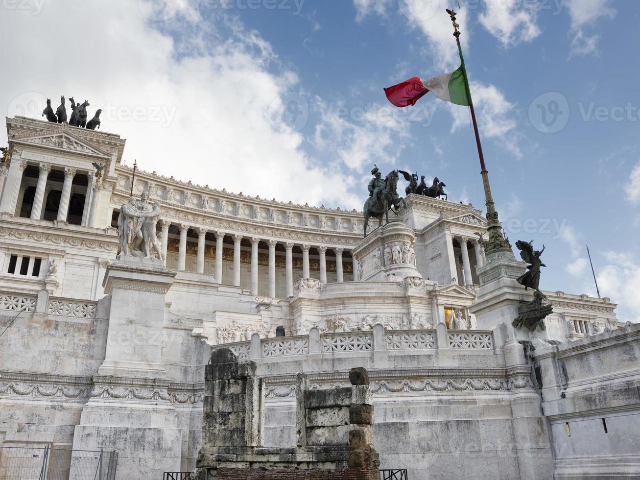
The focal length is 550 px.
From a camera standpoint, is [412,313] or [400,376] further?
[412,313]

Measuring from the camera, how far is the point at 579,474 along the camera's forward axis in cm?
1562

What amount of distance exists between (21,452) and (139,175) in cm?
6045

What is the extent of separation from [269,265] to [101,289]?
36.8 metres

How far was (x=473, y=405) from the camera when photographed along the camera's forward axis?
17.6 metres

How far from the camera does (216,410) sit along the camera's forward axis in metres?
12.5

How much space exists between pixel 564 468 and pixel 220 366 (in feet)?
35.7

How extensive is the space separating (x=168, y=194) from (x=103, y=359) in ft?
196

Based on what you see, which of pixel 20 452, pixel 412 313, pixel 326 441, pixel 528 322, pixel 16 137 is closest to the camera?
pixel 326 441

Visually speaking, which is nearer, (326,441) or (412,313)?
(326,441)

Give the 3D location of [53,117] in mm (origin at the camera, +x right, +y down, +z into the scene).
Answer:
(-33398, -15344, 68576)

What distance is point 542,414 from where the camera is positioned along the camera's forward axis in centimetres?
1739

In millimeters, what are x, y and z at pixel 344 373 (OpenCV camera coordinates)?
(815, 4356, 17840)

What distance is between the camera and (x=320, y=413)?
11.9 meters

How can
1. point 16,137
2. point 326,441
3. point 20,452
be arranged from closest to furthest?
point 326,441, point 20,452, point 16,137

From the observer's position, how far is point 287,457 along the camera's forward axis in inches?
446

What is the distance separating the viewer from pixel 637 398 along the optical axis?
47.4 ft

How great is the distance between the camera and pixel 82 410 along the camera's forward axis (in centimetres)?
1730

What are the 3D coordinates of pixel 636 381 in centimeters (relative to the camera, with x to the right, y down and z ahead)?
(850, 380, 1465)

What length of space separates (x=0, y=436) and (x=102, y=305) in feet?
16.5

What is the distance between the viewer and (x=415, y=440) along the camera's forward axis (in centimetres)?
1689

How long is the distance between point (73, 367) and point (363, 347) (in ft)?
31.5
